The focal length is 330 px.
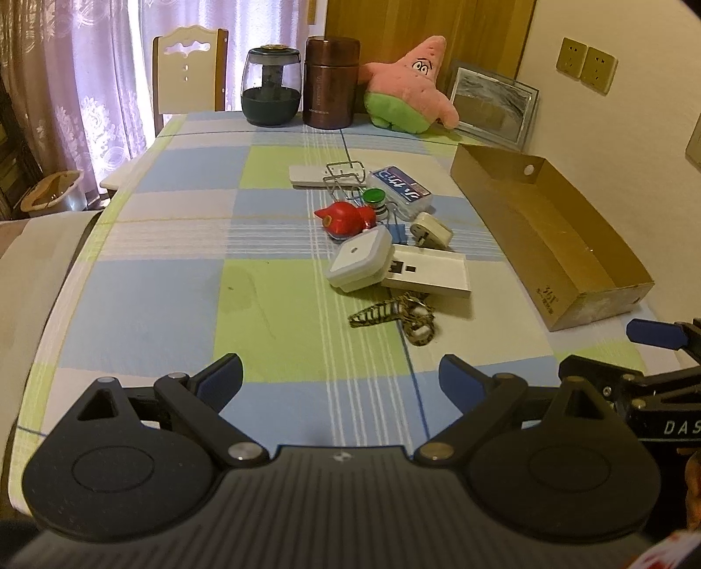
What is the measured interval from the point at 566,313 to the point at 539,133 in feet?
1.811

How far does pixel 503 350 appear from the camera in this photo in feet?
0.981

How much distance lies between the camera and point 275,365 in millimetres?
270

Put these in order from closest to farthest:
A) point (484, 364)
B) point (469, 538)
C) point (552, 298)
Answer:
point (469, 538)
point (484, 364)
point (552, 298)

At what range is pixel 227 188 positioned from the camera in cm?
44.0

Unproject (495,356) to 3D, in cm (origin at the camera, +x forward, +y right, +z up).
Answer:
(29.4, 15.3, -7.8)

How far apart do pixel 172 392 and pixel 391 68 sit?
69.8cm

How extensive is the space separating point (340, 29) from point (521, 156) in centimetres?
45.5

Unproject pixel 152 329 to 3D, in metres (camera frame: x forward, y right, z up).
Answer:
(0.273, -0.182, -0.049)

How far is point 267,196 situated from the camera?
43.8 cm

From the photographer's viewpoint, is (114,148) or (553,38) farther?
(114,148)

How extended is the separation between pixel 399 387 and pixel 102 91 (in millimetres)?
1803

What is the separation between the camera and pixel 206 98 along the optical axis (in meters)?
1.067

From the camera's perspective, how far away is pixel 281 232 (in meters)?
0.388

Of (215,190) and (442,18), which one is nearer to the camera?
(215,190)

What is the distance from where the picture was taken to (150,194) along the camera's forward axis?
41.7 cm

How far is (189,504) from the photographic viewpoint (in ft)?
0.137

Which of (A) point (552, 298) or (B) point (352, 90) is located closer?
(A) point (552, 298)

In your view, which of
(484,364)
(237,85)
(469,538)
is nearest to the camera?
(469,538)

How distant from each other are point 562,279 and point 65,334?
1.749ft

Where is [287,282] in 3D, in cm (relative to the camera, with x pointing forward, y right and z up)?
(33.6, -5.7, -0.4)

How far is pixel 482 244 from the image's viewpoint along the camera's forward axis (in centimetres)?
41.4

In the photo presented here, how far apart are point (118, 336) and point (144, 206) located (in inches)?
8.62
